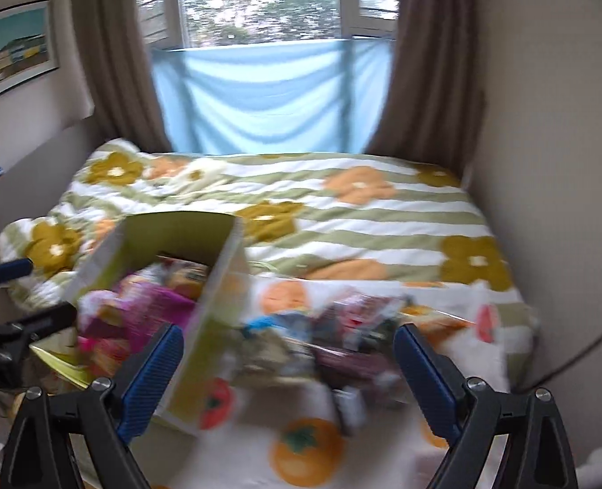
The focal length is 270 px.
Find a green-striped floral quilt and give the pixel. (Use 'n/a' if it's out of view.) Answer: 329,215
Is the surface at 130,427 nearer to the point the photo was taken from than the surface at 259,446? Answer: yes
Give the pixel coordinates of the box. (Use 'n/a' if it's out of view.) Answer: 178,232
